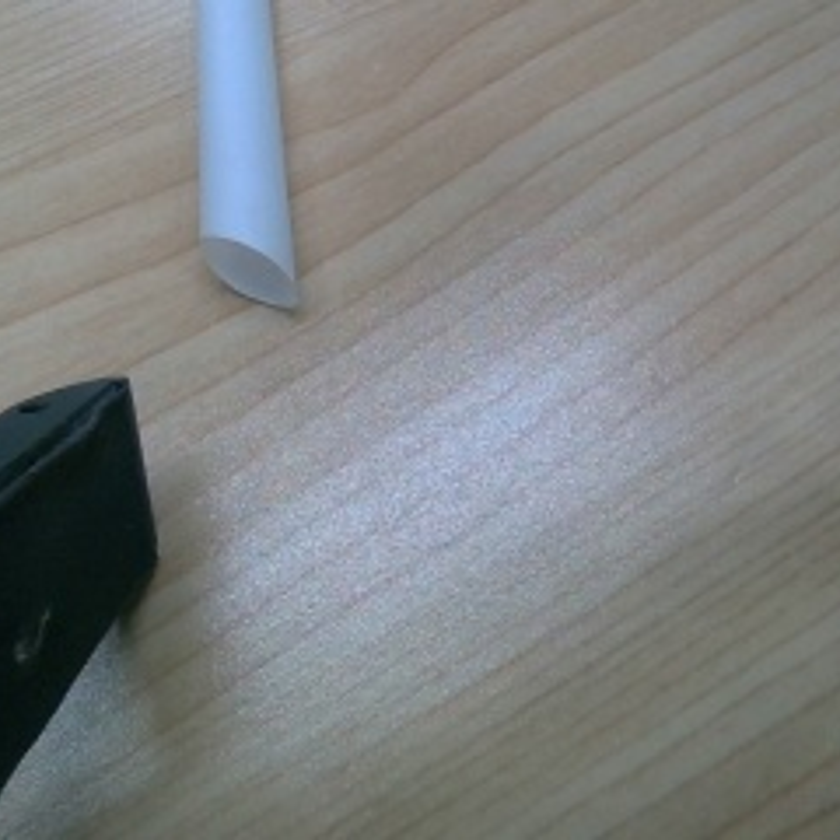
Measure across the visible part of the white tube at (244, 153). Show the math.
Actual size ≈ 1.1 cm
Opposite edges: (201, 157), (281, 151)
Size in pixels = √((281 - 201)² + (157 - 151)²) = 80 px
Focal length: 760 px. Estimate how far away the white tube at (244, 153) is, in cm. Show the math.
Distance from the camera = focal length · actual size / size in pixels = 760 · 1.1 / 80 = 10.5 cm
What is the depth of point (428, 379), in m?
0.105
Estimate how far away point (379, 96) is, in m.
0.125
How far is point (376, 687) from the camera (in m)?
0.090
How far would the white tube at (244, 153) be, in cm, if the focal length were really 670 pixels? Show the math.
Distance from the camera = focal length · actual size / size in pixels = 670 · 1.1 / 80 = 9.2 cm
